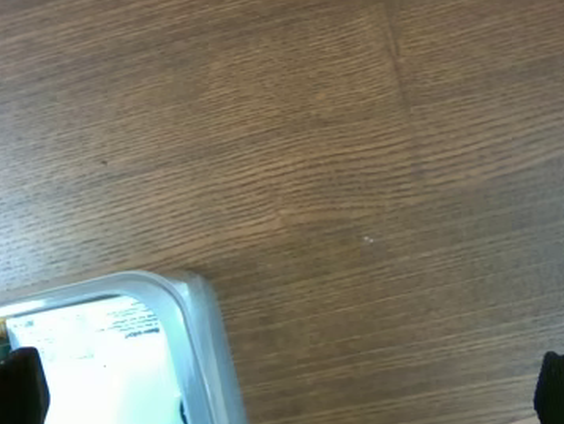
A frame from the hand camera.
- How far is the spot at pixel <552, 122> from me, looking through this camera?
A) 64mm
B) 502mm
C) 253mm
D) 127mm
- C
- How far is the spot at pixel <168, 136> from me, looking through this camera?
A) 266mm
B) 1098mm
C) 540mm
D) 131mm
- A
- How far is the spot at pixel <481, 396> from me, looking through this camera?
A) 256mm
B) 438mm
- A
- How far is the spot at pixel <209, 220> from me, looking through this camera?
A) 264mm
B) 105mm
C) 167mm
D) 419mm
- A
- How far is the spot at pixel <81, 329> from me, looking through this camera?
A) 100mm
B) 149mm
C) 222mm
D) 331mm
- C
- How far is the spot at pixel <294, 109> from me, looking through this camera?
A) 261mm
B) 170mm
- A
